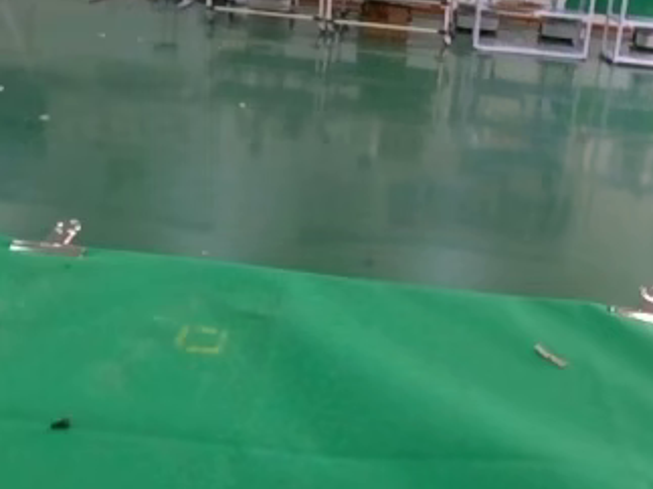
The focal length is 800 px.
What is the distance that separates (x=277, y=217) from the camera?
8.488 ft

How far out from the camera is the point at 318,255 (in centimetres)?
237.3

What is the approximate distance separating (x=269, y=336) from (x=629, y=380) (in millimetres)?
287

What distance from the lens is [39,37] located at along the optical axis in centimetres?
421.1

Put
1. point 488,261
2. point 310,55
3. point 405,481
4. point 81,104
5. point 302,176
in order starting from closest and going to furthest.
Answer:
1. point 405,481
2. point 488,261
3. point 302,176
4. point 81,104
5. point 310,55

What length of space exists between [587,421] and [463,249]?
74.44 inches

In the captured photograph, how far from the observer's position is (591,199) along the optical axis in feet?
8.957

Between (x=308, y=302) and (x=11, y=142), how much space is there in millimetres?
2599

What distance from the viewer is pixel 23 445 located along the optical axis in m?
0.507

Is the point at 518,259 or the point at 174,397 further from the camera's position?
the point at 518,259

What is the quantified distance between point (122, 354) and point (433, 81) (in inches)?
140.02

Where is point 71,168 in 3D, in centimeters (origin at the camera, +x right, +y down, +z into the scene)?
(-90.3, -27.1, 282.4)

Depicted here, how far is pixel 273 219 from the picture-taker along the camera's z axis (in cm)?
257.0

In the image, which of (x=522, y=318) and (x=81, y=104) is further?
(x=81, y=104)

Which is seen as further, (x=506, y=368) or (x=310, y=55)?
(x=310, y=55)

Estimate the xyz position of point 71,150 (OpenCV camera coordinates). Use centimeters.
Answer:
(-95.6, -35.5, 298.6)

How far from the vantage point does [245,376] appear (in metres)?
0.593

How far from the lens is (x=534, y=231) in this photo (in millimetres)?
2548

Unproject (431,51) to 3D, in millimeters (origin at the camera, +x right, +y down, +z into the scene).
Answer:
(613, -1126, 4538)

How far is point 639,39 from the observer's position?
15.722ft

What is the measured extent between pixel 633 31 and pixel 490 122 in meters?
1.932

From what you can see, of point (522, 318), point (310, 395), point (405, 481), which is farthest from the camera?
point (522, 318)

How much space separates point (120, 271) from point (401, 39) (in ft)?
14.001
